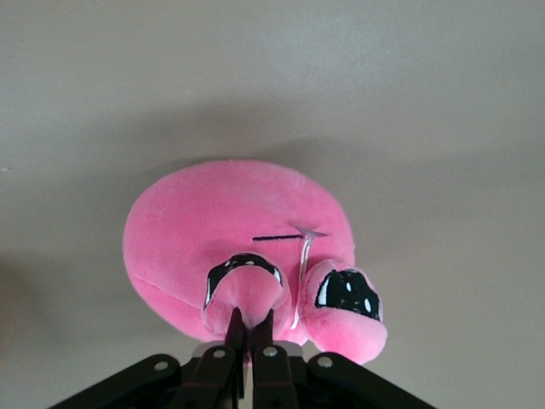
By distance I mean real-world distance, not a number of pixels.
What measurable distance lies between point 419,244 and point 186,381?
0.349 m

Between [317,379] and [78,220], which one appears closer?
[317,379]

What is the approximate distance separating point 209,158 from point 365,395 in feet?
0.973

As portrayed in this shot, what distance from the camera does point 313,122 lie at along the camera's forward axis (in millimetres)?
341

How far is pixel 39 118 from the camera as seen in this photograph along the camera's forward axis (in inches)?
13.22

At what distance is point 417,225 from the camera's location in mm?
383

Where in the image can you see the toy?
(230, 221)

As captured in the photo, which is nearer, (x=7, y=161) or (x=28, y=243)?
(x=7, y=161)

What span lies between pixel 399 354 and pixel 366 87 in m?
0.354

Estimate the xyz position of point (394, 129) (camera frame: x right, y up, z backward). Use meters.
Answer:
(0.126, 0.080, -0.344)

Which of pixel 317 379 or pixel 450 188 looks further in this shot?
pixel 450 188

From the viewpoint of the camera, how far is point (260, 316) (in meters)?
0.147

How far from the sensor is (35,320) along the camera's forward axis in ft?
1.388

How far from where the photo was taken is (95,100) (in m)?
0.331

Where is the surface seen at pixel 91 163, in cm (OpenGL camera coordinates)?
(-19.7, 4.6, -35.3)

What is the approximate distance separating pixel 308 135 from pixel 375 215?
12.1 cm

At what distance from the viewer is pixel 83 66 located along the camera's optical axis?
1.048 ft

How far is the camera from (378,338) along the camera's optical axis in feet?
0.621
